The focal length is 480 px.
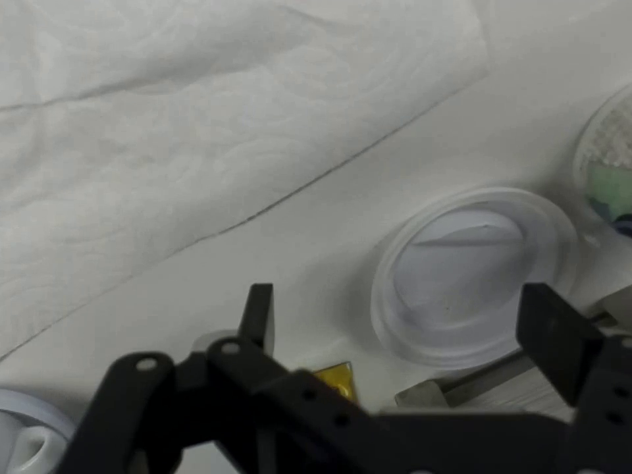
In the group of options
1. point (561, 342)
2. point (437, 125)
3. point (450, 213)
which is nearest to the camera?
point (561, 342)

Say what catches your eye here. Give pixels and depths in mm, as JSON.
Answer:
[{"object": "white lid", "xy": [456, 282], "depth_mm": 226}]

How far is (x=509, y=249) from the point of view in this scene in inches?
8.71

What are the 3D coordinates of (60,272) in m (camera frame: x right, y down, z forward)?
(-0.100, 0.014, 0.187)

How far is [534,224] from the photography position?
0.709ft

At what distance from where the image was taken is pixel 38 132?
159 mm

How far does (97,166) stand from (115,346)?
8.6 cm

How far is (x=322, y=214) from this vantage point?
19.5 cm

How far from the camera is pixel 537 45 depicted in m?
0.174

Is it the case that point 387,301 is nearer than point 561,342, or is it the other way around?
point 561,342

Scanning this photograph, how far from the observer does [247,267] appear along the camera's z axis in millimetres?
201

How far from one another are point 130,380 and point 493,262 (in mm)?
173

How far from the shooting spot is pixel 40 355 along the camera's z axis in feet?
0.677

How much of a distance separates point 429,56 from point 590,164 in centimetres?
8.1

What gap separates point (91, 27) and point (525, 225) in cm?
18.5

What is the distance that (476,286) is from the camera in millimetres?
230

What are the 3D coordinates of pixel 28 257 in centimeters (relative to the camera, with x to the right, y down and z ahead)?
(-10.9, 0.8, 18.1)

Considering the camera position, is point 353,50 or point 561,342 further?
point 353,50
